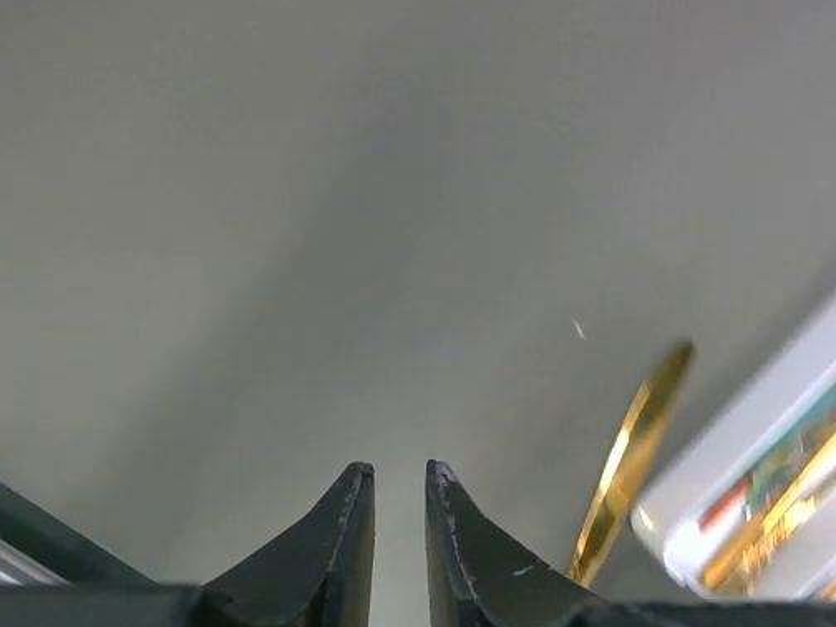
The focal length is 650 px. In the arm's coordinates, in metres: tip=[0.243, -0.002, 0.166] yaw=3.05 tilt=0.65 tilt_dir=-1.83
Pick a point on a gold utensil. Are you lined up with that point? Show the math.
Gold utensil: pixel (634, 460)
Going straight down, the gripper lands at: (359, 358)
Error right in the picture ≈ 0.137 m
Error up in the picture ≈ -0.056 m
Picture right, in the arm's axes = (cos(yaw), sin(yaw)) = (cos(3.05), sin(3.05)) = (-0.996, 0.091)
Picture up, in the arm's axes = (-sin(yaw), cos(yaw)) = (-0.091, -0.996)
Move = error right · picture right + error up · picture up = 0.137 · (-0.996, 0.091) + (-0.056) · (-0.091, -0.996) = (-0.131, 0.068) m
Goal = tip + move = (0.243, -0.002) + (-0.131, 0.068) = (0.112, 0.066) m
Length of the move = √((-0.131)² + 0.068²) = 0.148 m
Lined up (within 0.02 m)? 0.148 ≥ 0.02, so no
